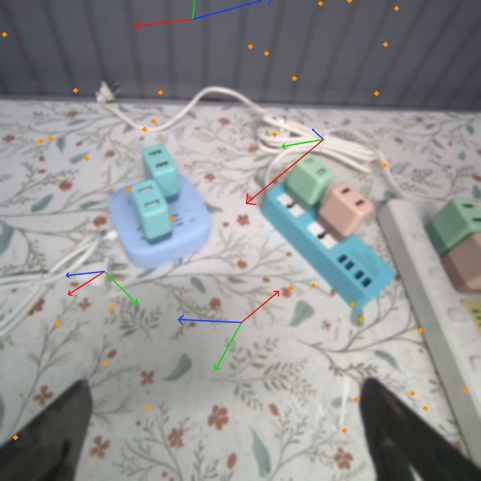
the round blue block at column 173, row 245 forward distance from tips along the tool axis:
19 cm.
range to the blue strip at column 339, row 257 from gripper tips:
23 cm.
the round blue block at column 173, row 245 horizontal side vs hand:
Left.
